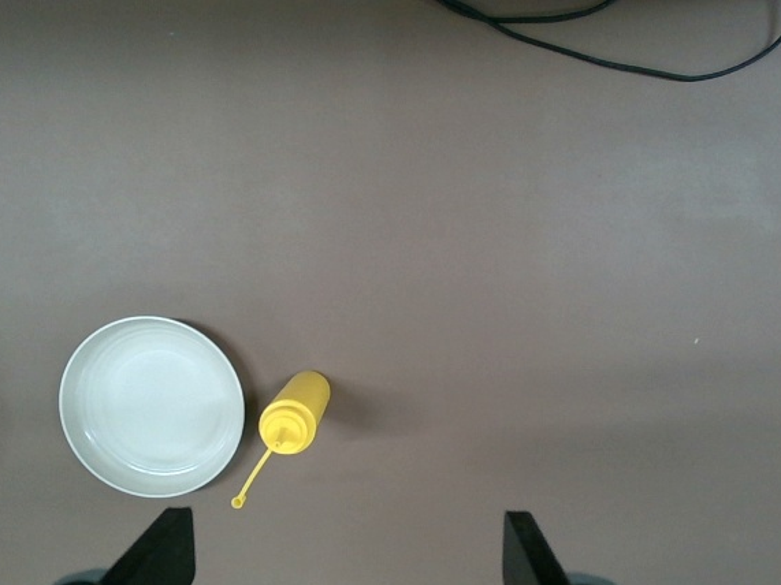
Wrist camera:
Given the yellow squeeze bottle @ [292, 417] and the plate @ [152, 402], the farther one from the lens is the plate.
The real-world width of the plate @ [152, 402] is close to 0.198 m.
